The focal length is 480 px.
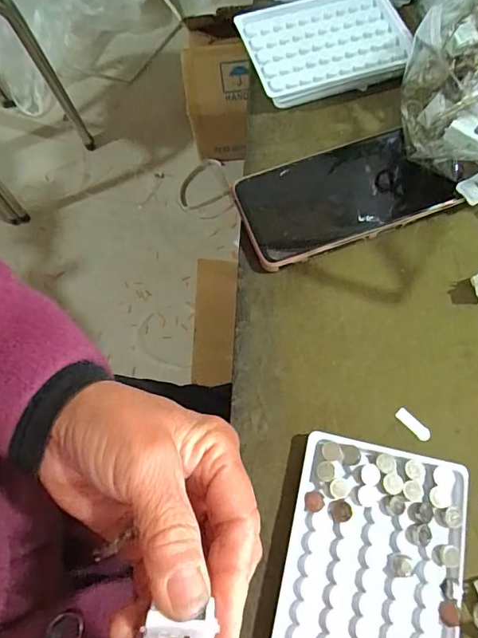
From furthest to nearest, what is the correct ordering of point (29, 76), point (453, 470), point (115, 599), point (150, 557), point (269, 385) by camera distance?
point (29, 76) → point (115, 599) → point (269, 385) → point (453, 470) → point (150, 557)

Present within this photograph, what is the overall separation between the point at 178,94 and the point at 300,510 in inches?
47.80

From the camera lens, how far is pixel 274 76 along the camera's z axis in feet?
1.23

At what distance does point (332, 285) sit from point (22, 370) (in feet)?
0.66

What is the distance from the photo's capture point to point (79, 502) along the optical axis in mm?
242

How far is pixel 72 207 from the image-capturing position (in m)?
1.23

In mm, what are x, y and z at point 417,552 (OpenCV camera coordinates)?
(99, 129, 266)

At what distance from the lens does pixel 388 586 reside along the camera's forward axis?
262 millimetres

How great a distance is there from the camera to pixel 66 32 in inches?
52.94

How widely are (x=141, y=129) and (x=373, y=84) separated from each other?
3.388 ft

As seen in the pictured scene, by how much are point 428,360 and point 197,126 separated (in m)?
0.99

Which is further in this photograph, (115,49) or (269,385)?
(115,49)

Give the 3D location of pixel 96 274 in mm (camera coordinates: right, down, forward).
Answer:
(-344, -108, 1163)

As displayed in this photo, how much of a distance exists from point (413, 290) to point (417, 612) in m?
0.19

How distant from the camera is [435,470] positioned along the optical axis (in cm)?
27.5

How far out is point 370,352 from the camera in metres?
0.31

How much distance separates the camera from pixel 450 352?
1.021ft

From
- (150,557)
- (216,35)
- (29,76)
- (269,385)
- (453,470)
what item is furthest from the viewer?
(29,76)

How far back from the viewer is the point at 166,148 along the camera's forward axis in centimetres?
124.1

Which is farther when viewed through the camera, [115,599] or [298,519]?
[115,599]

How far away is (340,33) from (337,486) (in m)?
0.35

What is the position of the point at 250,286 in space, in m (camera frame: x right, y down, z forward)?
(0.008, -0.023, 0.333)
